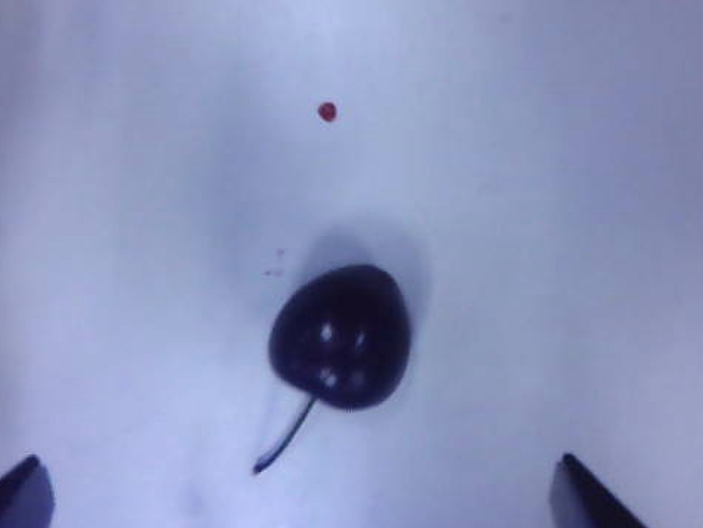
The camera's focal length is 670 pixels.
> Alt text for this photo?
Dark cherry on a pale surface
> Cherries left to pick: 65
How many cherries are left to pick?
There are 65 cherries left to pick.
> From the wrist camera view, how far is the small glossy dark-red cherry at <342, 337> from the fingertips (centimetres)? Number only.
4.3
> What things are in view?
A dark cherry with a stem, a small red spot, a few faint specks, a pale surface and two dark gripper tips.
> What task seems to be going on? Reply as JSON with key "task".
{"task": "picking up a cherry"}
